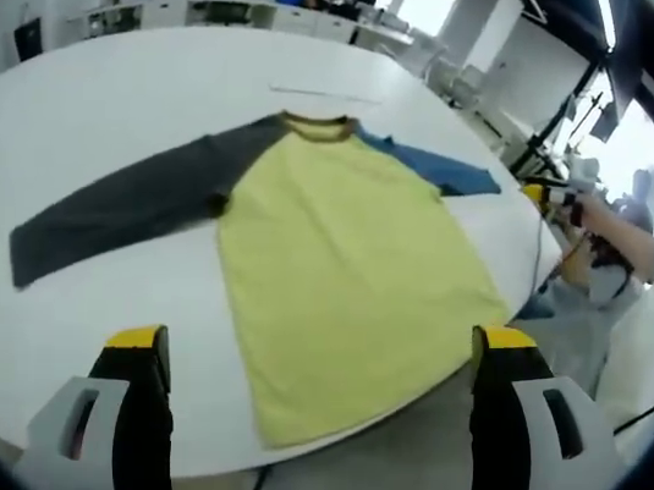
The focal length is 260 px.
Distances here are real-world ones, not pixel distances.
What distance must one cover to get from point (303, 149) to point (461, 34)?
455.6 cm

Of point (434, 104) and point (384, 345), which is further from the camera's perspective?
point (434, 104)

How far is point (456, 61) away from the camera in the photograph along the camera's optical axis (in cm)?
303.1

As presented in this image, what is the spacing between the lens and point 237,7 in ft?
6.312

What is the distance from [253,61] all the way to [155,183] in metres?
0.482

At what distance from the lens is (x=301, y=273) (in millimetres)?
263

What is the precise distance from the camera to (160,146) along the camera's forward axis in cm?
28.6

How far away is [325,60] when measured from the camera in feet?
2.230

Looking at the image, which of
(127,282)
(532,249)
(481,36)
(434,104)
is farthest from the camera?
(481,36)

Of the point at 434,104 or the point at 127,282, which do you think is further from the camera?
the point at 434,104

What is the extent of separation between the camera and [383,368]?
23.4cm

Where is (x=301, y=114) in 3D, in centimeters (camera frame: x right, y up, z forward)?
(-4.7, 24.0, 43.4)

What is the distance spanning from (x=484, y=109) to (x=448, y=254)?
5.297 m

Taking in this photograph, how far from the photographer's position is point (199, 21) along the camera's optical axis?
1893mm

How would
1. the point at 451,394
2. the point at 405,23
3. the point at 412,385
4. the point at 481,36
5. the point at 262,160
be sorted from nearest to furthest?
the point at 412,385
the point at 451,394
the point at 262,160
the point at 481,36
the point at 405,23

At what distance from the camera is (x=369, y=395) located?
21.5 cm

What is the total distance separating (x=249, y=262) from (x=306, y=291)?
0.206 ft

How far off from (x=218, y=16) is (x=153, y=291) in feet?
10.985

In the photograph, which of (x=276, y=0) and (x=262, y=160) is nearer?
(x=262, y=160)

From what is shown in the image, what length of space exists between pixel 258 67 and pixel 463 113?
14.578ft

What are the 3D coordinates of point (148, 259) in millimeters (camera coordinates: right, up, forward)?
(-174, -19, 210)

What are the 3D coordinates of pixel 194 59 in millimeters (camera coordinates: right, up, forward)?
(-328, 452, 457)

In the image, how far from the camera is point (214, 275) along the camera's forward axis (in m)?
0.230
